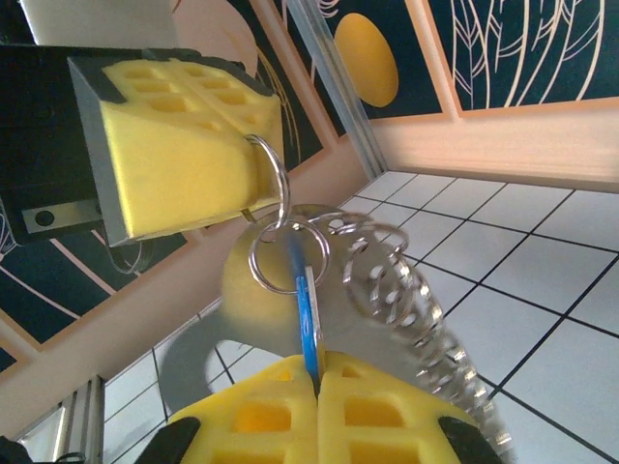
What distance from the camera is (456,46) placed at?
546mm

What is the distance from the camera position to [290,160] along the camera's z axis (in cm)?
81.0

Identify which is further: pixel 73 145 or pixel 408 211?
pixel 408 211

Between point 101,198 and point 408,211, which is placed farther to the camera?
point 408,211

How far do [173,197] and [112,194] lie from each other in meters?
0.020

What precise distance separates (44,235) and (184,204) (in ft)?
0.273

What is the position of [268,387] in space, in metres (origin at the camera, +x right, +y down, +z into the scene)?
(-0.008, 0.029, 0.074)

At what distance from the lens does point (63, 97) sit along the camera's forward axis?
0.415 feet

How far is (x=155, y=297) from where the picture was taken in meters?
0.734

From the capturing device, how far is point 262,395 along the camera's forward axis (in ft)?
0.233

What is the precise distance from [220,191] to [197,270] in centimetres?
70.2

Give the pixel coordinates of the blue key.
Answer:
(304, 304)

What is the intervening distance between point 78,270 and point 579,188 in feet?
2.599

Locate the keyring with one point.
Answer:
[395,288]

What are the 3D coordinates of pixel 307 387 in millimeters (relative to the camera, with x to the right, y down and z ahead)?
(0, 29, 74)

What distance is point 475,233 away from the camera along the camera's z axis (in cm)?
52.9

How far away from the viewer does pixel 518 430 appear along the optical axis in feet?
0.994

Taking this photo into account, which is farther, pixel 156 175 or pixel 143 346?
pixel 143 346

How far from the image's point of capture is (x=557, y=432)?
290mm
